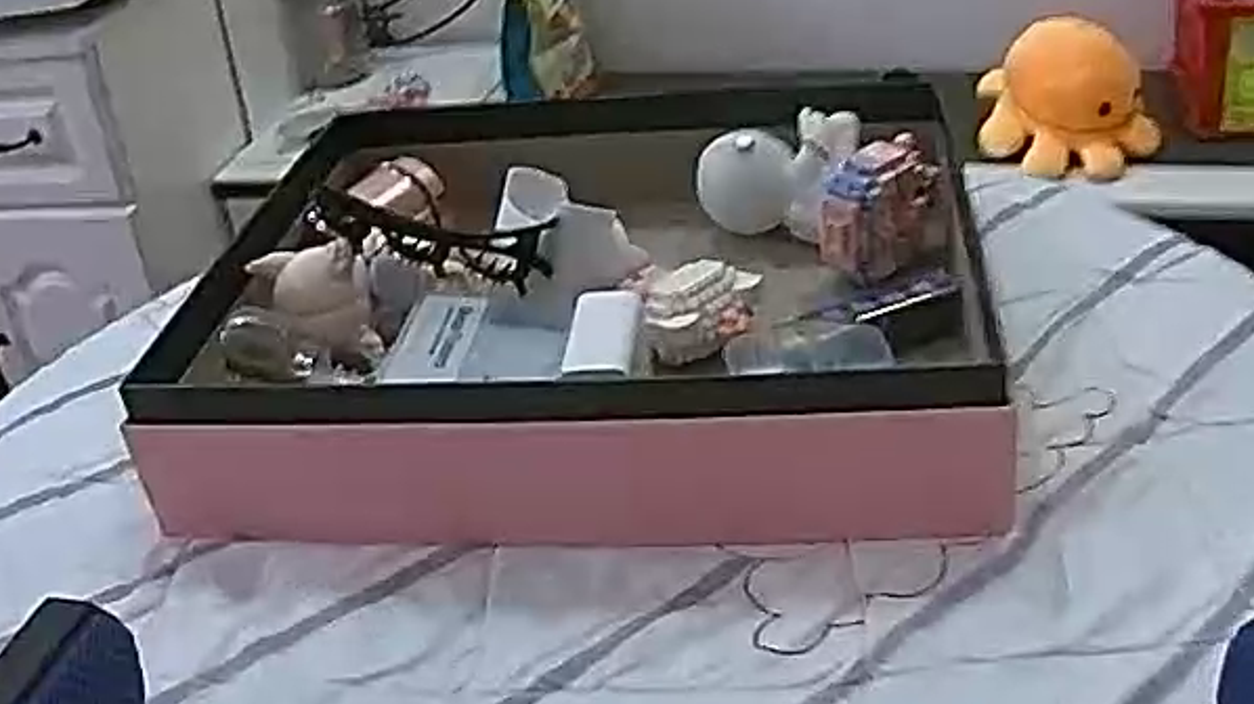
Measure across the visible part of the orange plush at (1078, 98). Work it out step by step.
Actual size ≈ 16.0 cm
Edges: (988, 98), (1139, 98)
Apparent size = 1139 - 988 = 151 px
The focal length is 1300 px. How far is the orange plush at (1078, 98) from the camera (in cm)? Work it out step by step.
Distance = focal length · actual size / apparent size = 1300 · 16.0 / 151 = 137.7 cm
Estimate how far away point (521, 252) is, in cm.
46.8
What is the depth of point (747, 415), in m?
0.37
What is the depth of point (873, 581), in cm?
36.4
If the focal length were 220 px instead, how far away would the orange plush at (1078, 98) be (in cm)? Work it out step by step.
Distance = focal length · actual size / apparent size = 220 · 16.0 / 151 = 23.3 cm
